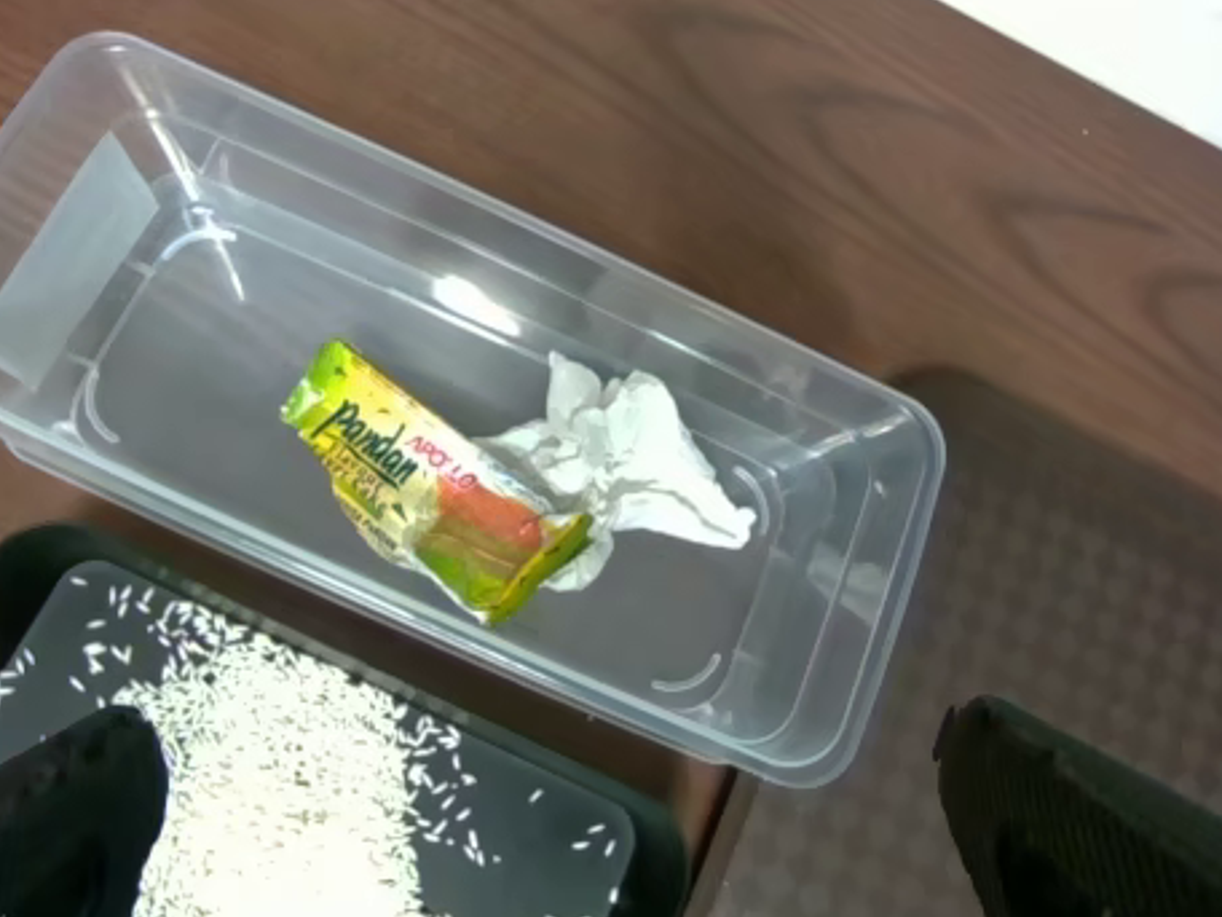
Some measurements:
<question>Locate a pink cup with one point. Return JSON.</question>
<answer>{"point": null}</answer>
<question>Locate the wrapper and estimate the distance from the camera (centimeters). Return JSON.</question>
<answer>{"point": [419, 481], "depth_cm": 34.2}</answer>
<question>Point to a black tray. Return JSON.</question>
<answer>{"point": [6, 626]}</answer>
